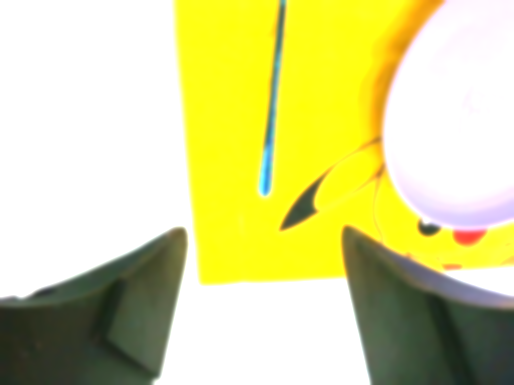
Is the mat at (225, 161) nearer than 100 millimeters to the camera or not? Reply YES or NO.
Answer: NO
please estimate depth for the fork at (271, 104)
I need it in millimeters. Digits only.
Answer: 234
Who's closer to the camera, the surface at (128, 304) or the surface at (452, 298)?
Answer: surface at (452, 298)
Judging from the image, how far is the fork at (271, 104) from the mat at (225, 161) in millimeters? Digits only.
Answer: 56
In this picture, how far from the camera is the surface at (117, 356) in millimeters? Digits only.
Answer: 80
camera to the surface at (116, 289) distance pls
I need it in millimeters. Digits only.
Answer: 80
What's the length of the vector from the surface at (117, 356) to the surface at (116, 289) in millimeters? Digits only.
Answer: 18
